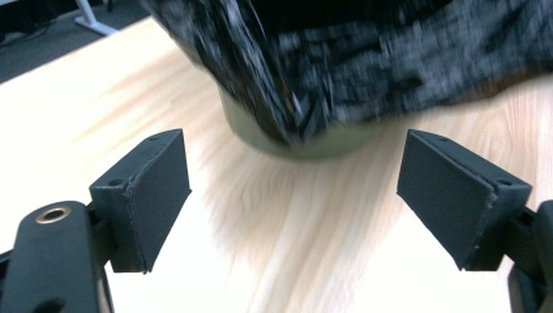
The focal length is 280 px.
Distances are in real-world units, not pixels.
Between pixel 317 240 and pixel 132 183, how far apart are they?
0.522 feet

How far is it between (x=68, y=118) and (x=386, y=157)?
31.6 centimetres

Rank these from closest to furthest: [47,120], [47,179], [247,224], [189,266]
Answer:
[189,266] → [247,224] → [47,179] → [47,120]

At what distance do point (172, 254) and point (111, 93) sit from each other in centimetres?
21.3

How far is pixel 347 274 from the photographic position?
0.624ft

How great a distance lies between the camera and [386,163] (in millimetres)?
256

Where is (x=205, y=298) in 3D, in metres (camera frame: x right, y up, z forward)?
(-0.045, -0.089, 0.178)

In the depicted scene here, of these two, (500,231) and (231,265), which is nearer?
(500,231)

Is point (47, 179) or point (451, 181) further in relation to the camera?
point (47, 179)

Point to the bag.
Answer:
(364,59)

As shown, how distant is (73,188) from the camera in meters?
0.228

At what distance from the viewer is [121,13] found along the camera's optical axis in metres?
1.829

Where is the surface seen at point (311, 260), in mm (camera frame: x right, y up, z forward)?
(24, -72, 196)

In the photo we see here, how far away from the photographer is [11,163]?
0.244 m

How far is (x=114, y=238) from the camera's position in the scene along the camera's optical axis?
0.072 metres

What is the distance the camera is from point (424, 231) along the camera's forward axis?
0.213 metres

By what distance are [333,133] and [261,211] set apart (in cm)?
8.6

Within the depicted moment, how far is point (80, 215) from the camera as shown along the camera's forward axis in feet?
0.211
